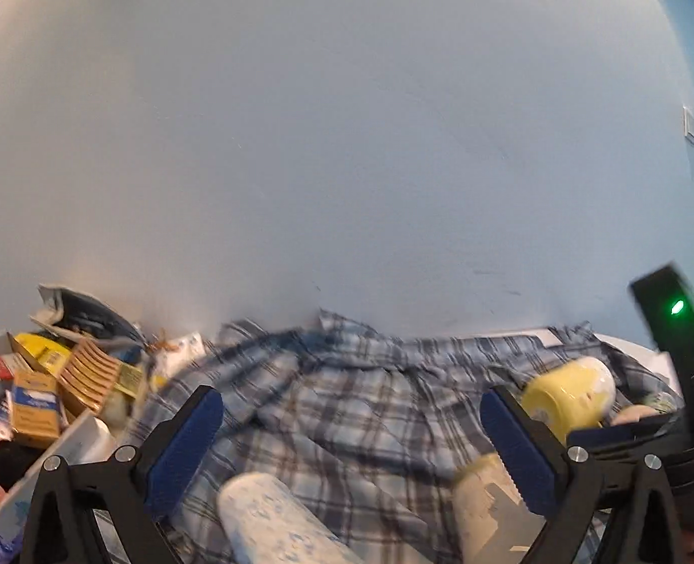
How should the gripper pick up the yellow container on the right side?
Close the fingers gently around its rounded sides and lift it slowly.
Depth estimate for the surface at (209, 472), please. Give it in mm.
226
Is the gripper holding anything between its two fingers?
No, it's empty.
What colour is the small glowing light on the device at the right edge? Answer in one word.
Green
